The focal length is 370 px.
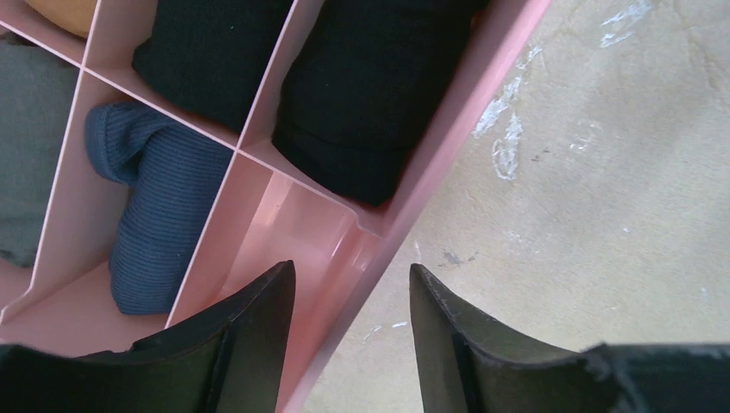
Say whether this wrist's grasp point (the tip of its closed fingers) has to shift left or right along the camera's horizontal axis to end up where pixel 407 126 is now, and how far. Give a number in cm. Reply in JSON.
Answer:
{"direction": "right", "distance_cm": 2.1}

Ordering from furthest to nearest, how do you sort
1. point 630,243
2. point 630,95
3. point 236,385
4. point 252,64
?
point 630,243 → point 630,95 → point 252,64 → point 236,385

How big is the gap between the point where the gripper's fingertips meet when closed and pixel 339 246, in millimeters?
65

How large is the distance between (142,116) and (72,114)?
22 millimetres

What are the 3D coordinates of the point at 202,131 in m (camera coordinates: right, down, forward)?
(-0.059, -0.027, 0.131)

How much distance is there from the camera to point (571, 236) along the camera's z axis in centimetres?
19.9

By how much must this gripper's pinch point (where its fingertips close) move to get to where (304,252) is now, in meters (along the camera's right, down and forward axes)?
(-0.031, 0.001, 0.068)

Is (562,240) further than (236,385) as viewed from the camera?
Yes

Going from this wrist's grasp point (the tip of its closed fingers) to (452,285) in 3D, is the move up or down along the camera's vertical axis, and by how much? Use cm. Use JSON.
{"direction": "down", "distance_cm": 2.0}

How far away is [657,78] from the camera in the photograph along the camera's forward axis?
171 mm

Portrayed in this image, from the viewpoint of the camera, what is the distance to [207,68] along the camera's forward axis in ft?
0.420

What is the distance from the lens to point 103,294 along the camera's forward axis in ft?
0.604

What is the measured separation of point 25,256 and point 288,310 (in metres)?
0.131

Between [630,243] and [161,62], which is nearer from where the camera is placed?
[161,62]

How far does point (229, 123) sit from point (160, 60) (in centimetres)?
3.2

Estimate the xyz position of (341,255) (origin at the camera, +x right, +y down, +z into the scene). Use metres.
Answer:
(-0.016, 0.027, 0.211)

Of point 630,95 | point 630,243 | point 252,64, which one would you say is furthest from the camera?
point 630,243

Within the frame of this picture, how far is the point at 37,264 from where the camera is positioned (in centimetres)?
15.5

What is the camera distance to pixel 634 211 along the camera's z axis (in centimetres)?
19.1

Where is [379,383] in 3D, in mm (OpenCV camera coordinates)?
(6, 114, 242)

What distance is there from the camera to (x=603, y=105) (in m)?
0.177

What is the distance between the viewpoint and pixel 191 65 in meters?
0.128

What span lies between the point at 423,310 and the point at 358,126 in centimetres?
6.6

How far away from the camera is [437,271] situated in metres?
0.212

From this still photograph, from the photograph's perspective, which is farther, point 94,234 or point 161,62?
point 94,234

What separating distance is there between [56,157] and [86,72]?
0.151ft

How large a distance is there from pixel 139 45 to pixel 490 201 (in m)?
0.172
